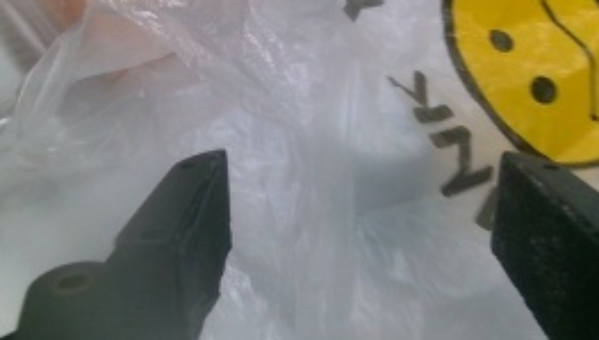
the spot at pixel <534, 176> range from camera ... 9 cm
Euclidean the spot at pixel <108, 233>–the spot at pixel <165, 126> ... 6 cm
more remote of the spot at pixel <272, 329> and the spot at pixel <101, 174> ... The spot at pixel <101, 174>
